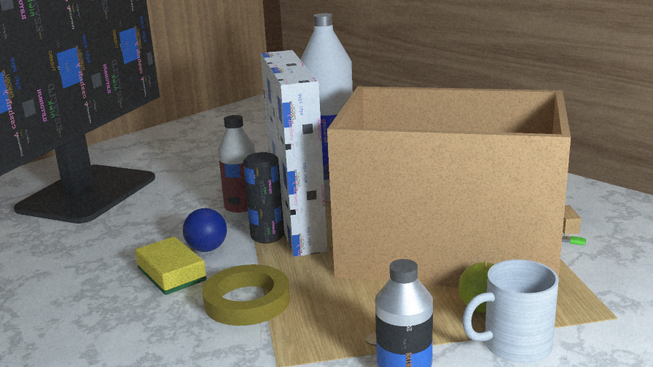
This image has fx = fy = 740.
What's the distance from my viewpoint to the can seen at 264,197 in centimeters? Number only.
111.3
Which one is closer to the lens, the surface at 25,130 or the surface at 380,274, in this image?
surface at 380,274
how far away is the sponge seen at 170,265 from the camera in this shot
Measure in centimeters. Number only.
103.5
How far is the sponge seen at 170,265 to the can seen at 264,197 in centimeters? Number only.
17.3
